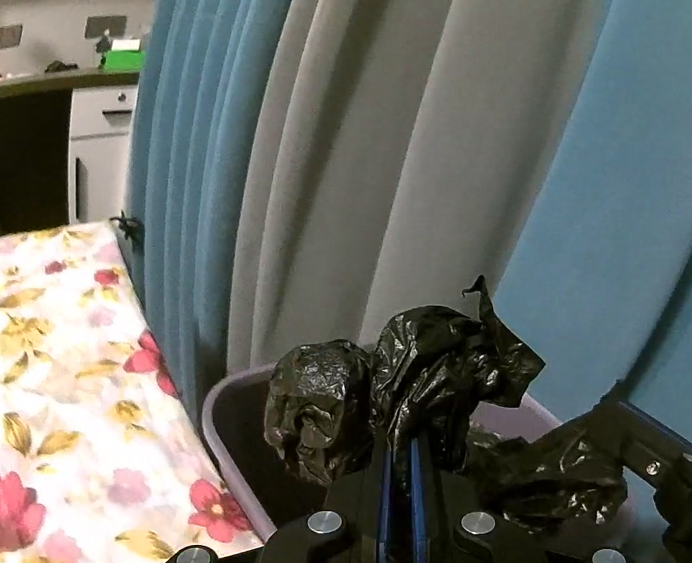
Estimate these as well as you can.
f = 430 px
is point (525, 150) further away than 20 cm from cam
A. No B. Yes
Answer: B
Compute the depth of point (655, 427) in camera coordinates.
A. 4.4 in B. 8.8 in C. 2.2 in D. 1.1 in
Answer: A
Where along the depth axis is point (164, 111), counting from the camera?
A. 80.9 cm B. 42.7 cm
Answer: A
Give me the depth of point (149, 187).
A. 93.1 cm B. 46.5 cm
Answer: A
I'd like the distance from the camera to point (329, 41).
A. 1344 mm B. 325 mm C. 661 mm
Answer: B
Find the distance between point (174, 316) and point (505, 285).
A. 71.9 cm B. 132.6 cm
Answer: A
